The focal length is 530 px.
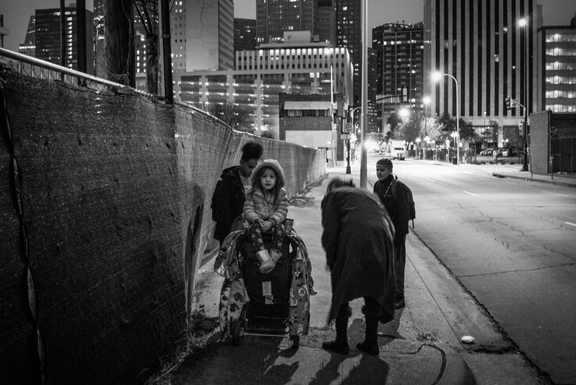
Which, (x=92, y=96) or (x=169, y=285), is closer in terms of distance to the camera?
(x=92, y=96)

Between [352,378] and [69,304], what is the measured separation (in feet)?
7.64

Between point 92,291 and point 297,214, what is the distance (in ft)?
39.6

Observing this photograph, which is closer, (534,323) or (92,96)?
(92,96)

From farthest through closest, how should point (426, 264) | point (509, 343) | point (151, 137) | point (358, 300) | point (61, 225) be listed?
point (426, 264), point (358, 300), point (509, 343), point (151, 137), point (61, 225)

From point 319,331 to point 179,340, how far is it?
161cm

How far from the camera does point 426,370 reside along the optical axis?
4352mm

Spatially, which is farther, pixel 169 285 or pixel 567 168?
pixel 567 168

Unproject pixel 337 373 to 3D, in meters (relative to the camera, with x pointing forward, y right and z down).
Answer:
(4.26, 0.40, 1.45)

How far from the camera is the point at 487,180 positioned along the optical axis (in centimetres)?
3100

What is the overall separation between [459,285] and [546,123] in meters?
35.9

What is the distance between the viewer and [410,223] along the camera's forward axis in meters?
14.2

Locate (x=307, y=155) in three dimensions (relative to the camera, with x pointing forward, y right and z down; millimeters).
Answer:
(25991, 951, -1794)

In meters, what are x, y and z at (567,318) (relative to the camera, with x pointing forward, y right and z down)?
(5.95, 3.11, 1.40)

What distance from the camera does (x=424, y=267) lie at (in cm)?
912

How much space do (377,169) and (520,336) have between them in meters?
2.40

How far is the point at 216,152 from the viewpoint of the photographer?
24.2ft

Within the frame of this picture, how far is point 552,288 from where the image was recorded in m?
7.26

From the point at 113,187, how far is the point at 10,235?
1.01 metres

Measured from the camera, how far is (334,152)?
77.4 m

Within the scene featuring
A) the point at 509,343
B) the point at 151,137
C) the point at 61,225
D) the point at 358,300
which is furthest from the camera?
the point at 358,300

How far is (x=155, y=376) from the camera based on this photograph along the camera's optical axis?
3.92 m

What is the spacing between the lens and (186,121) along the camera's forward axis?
5.20 metres
